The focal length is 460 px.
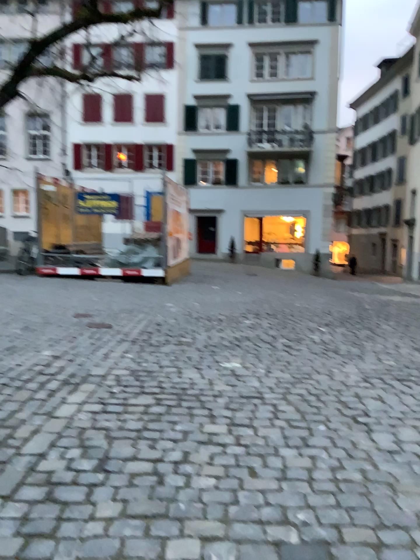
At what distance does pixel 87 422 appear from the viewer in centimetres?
293

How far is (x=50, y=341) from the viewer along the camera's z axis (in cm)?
467

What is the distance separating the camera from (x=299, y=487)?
2.25 metres

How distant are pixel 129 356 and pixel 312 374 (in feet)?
5.63

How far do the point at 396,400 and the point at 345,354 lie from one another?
121cm

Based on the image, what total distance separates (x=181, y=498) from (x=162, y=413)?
3.32 feet

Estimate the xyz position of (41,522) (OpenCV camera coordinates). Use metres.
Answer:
(-0.71, 1.05, 1.93)

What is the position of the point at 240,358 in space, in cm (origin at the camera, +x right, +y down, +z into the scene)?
(31, 83, 451)

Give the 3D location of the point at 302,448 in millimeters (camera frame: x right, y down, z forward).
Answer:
(540, 1017, 2676)

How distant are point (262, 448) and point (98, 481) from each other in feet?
3.09

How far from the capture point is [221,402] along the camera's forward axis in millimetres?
3344

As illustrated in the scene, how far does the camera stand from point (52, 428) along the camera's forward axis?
283 centimetres

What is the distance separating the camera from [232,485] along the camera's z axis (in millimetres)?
2244

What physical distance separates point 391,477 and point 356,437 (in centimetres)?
47

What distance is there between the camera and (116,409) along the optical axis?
3150mm

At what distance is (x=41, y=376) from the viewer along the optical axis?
3719 mm

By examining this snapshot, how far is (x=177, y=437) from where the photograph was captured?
9.04 feet
